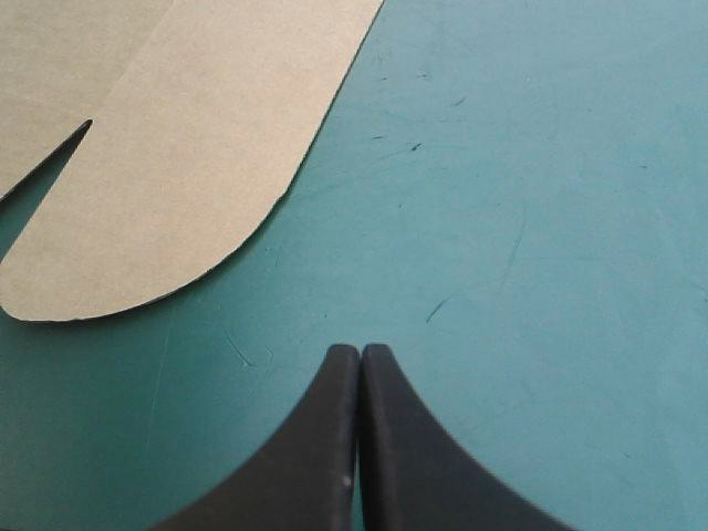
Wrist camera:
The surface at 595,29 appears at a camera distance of 0.280 metres.
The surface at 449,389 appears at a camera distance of 0.213 metres.
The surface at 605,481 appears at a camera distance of 0.199 metres.
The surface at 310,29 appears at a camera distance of 0.274 metres.
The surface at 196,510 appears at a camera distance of 0.062 metres.
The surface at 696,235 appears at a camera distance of 0.236 metres.
